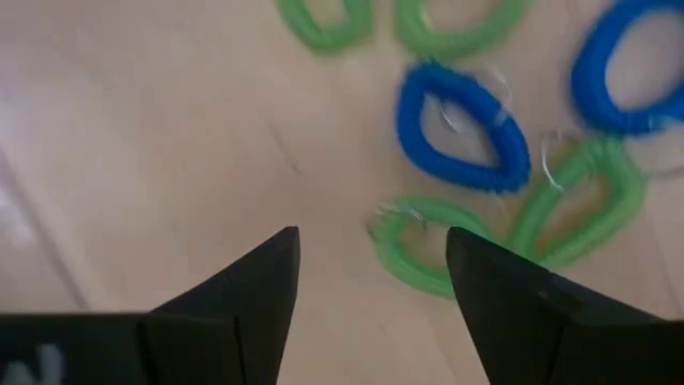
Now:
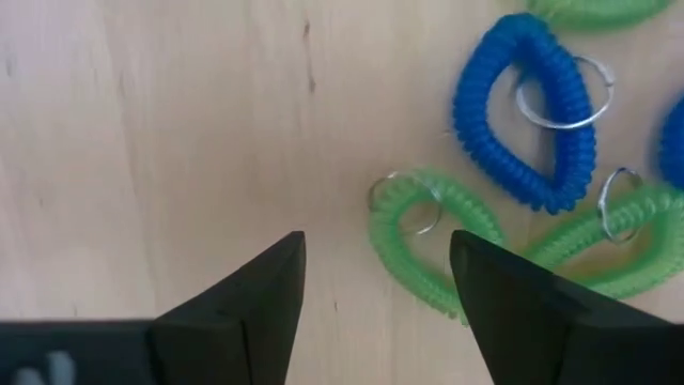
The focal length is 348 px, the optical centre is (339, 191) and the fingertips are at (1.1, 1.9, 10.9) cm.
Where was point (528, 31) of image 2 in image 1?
[428, 73]
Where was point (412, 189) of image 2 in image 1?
[396, 217]
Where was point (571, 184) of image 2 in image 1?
[516, 165]
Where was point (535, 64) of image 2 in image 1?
[446, 90]
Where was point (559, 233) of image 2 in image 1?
[529, 206]
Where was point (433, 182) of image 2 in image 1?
[410, 206]
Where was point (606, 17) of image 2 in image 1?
[479, 38]
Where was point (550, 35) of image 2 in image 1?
[446, 70]
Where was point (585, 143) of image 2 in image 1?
[509, 132]
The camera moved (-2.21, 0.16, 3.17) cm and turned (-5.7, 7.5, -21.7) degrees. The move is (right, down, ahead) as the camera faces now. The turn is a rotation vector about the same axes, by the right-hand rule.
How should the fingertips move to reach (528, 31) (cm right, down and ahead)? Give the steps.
In image 1: (428, 73)
Lens distortion: small
Without the rotation = (428, 73) rotated by (5.7, -7.5, 21.7) degrees = (427, 72)
Parallax in x = 427 − 528 = -101 px
Pixels from centre = 427 − 339 = 88 px
Depth = (focal length × move right − pixels from centre × move ahead) ÷ parallax = (348 × (-2.21) − 88 × 3.17) ÷ (-101) = (-769.08 − 278.96) ÷ (-101) = -1048.04 ÷ (-101) = 10.4 cm
Right of the camera = (x − centre x) × depth ÷ focal length = (528 − 339) × 10.4 ÷ 348 = 5.6 cm
Down from the camera = (y − centre y) × depth ÷ focal length = (31 − 191) × 10.4 ÷ 348 = -4.8 cm
From the fingertips = (right, down, depth) − fingertips = (5.6, -4.8, 10.4) − (1.1, 1.9, 10.9) = (4.5, -6.7, -0.5) cm
Between the fingers? no
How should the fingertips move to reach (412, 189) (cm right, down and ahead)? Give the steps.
In image 1: (396, 217)
Lens distortion: small
Without the rotation = (396, 217) rotated by (5.7, -7.5, 21.7) degrees = (344, 193)
Parallax in x = 344 − 412 = -68 px
Pixels from centre = 344 − 339 = 5 px
Depth = (focal length × move right − pixels from centre × move ahead) ÷ parallax = (348 × (-2.21) − 5 × 3.17) ÷ (-68) = (-769.08 − 15.85) ÷ (-68) = -784.93 ÷ (-68) = 11.5 cm
Right of the camera = (x − centre x) × depth ÷ focal length = (412 − 339) × 11.5 ÷ 348 = 2.4 cm
Down from the camera = (y − centre y) × depth ÷ focal length = (189 − 191) × 11.5 ÷ 348 = -0.1 cm
From the fingertips = (right, down, depth) − fingertips = (2.4, -0.1, 11.5) − (1.1, 1.9, 10.9) = (1.3, -2.0, 0.6) cm
Between the fingers? maybe
